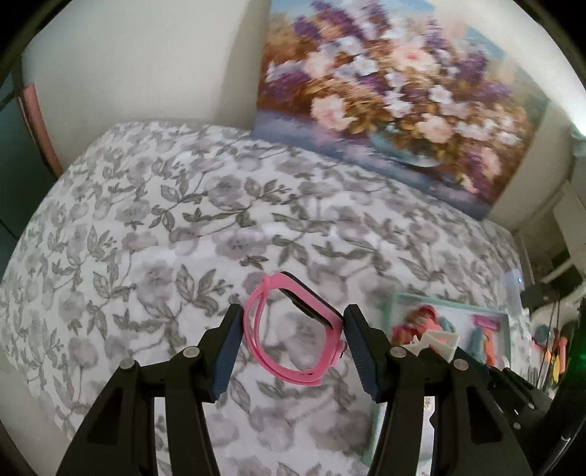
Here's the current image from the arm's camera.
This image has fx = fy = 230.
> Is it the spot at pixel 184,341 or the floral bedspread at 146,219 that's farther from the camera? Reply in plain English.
The floral bedspread at 146,219.
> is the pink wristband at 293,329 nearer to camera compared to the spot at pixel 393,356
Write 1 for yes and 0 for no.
0
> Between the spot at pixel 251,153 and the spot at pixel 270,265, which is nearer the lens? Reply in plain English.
The spot at pixel 270,265 sits closer.
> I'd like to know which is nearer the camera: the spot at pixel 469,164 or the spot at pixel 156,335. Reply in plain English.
Pretty sure it's the spot at pixel 156,335.
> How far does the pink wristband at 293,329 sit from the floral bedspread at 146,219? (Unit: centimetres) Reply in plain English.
It's about 28.1 centimetres.
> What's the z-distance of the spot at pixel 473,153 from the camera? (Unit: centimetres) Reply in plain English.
I'd say 31.8 centimetres.
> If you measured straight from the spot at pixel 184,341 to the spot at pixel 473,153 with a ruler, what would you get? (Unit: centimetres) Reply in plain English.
It comes to 59.4 centimetres.
